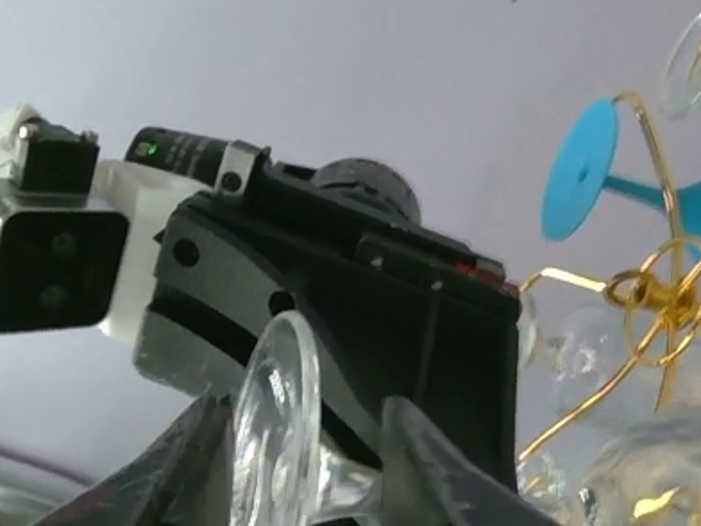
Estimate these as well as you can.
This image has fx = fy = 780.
- What's the length of the vector from pixel 514,0 to pixel 113,303? Give it in mm.
- I'd say 647mm.
- How far is pixel 514,0 from me, looking through this camera? Give it in mm.
- About 780mm from the camera.
- Of pixel 113,303 and pixel 419,34, which lies nearer to the camera?
- It looks like pixel 113,303 is nearer.
